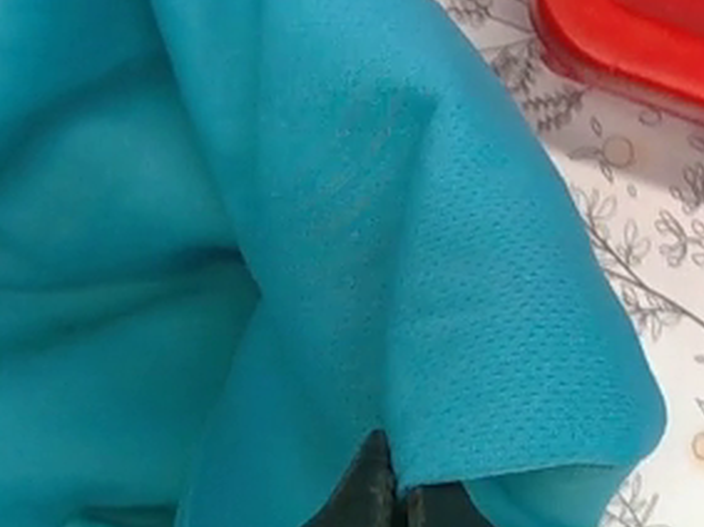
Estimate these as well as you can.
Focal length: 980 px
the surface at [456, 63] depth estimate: 16.6 centimetres.
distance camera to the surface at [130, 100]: 23.7 centimetres.
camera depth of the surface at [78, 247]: 24.7 centimetres.
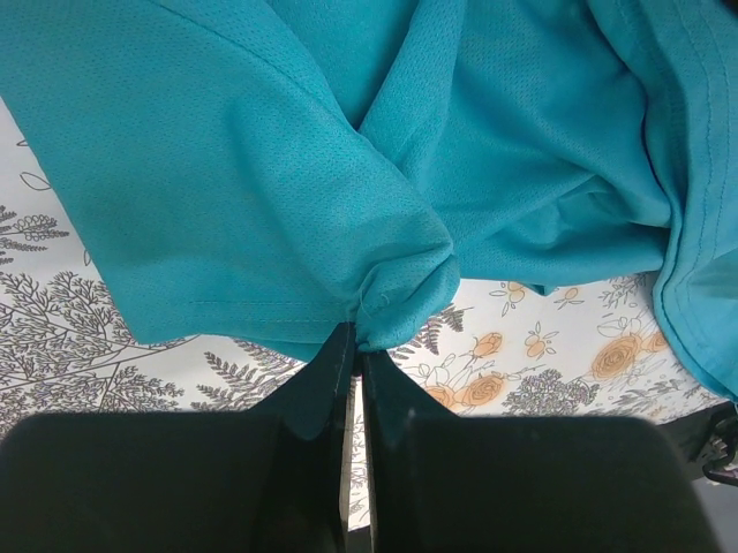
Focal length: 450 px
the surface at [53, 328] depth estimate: 18.3 centimetres.
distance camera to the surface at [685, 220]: 19.7 centimetres.
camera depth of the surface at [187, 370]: 21.3 centimetres.
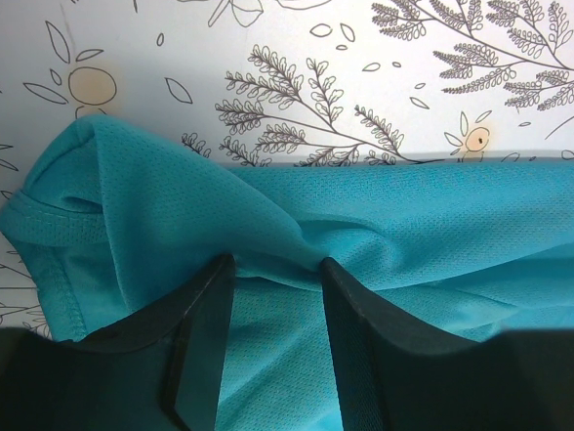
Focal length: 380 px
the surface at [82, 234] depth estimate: 12.2 centimetres.
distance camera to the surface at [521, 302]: 17.7 centimetres.
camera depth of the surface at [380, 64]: 12.7 centimetres.
